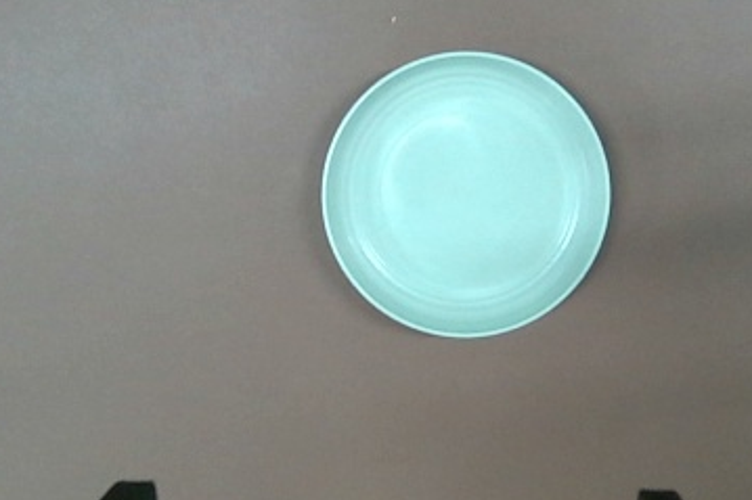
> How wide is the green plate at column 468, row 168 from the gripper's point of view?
18.9 centimetres, roughly.
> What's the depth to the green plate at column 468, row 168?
About 54.8 centimetres from the camera.
